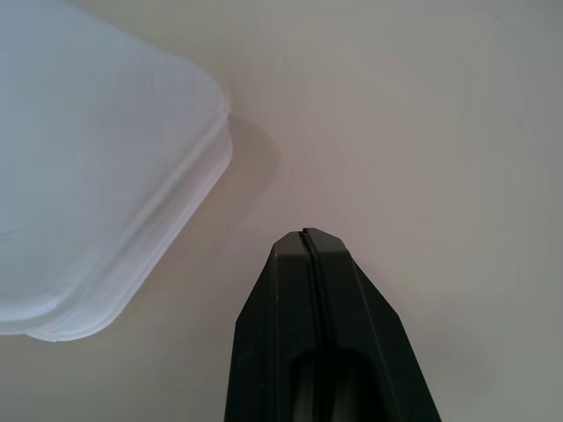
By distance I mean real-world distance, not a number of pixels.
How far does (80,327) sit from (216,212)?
0.171ft

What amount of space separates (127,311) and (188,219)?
0.107ft

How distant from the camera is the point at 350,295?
0.063 metres

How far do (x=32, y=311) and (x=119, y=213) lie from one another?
0.102 ft

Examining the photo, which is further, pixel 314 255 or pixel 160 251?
pixel 160 251

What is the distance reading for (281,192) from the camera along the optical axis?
0.128 m

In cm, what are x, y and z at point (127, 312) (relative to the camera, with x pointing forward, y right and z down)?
(9.8, -4.2, 2.9)

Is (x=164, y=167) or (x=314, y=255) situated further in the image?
(x=164, y=167)

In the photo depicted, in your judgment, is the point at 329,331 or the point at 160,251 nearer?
the point at 329,331

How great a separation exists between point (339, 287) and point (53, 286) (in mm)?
71

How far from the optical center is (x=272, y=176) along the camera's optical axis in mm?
131

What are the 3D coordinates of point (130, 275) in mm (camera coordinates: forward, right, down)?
(96, -41, 18)

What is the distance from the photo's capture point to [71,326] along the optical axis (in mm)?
90

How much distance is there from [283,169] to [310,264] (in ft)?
0.225

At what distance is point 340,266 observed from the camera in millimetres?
69

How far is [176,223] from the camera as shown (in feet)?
0.348

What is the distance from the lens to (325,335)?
0.192 feet

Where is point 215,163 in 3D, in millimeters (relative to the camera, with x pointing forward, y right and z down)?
(117, -21, -16)

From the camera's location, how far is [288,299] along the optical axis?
6.3 cm

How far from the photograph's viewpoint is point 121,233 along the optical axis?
0.303 ft
